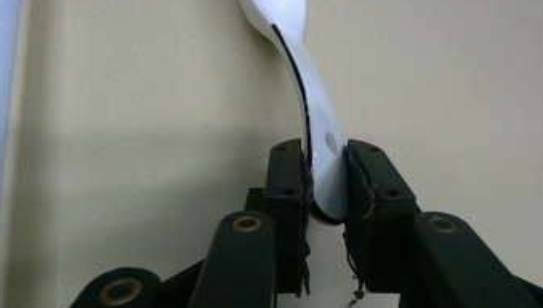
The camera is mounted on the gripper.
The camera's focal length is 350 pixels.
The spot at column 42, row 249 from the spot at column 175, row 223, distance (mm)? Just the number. 34
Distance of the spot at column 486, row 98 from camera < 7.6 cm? No.
